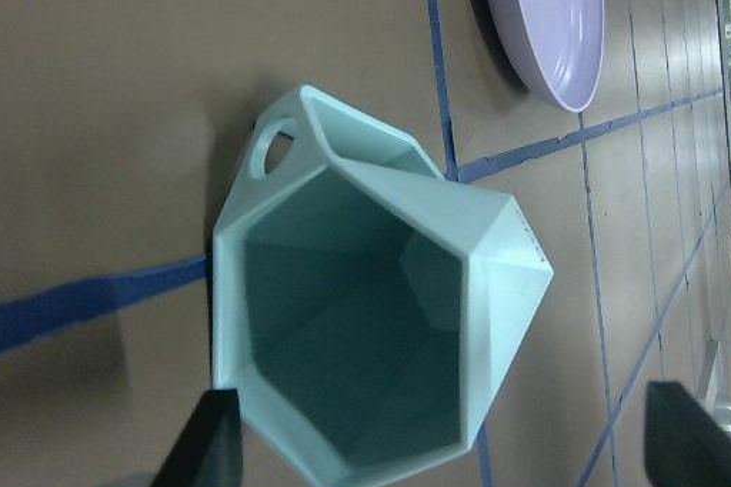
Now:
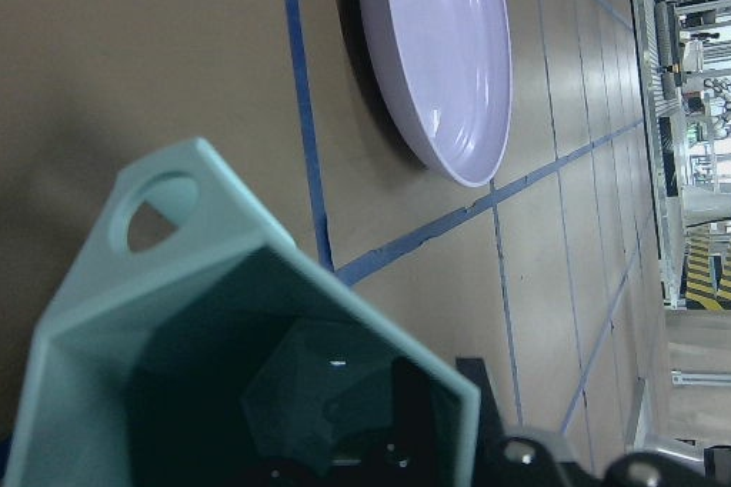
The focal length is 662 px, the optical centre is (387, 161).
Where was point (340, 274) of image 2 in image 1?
[460, 172]
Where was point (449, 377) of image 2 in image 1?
on the gripper
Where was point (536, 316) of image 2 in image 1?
[617, 253]
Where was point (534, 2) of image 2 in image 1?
out of view
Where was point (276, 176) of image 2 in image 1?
[414, 78]
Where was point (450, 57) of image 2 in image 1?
out of view
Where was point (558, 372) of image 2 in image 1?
[636, 310]
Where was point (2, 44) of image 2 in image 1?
out of view
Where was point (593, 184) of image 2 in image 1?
[672, 143]
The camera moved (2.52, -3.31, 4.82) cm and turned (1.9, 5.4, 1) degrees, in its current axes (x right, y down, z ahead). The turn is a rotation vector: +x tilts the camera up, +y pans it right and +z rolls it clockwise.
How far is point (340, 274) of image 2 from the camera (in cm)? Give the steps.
Match in image 1: (460, 172)
Lens distortion: small
Without the rotation = (460, 172) rotated by (-1.9, -5.4, -1) degrees = (398, 193)
Shift in y = 193 − 274 = -81 px
Pixels from centre = 193 − 161 = 32 px
Depth = (focal length × move down − pixels from centre × move ahead) ÷ shift = (662 × (-3.31) − 32 × 4.82) ÷ (-81) = (-2191.22 − 154.24) ÷ (-81) = -2345.46 ÷ (-81) = 29.0 cm
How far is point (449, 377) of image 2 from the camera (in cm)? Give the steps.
Match in image 1: it moves with the camera, so can't triangulate
Depth ≈ 13.7 cm
